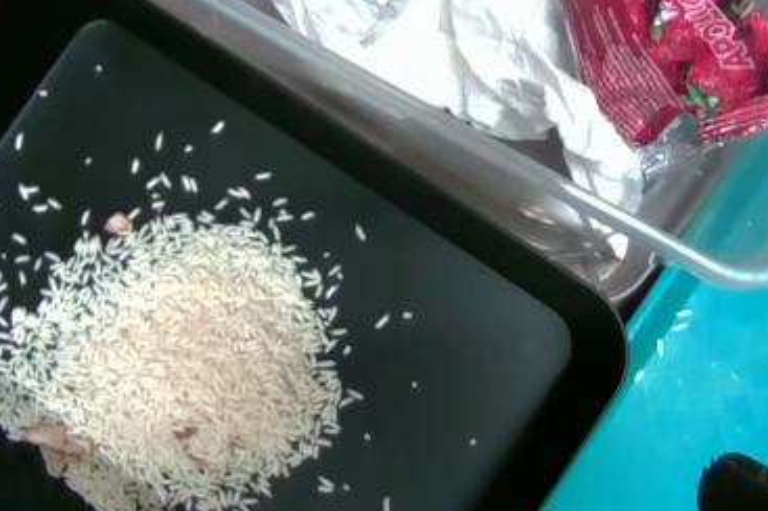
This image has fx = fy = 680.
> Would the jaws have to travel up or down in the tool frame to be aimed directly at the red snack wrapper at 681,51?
Move up.
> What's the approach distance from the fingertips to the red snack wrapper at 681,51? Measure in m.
Estimated 0.14 m.
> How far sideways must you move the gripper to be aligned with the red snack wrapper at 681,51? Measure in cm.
9 cm to the right.
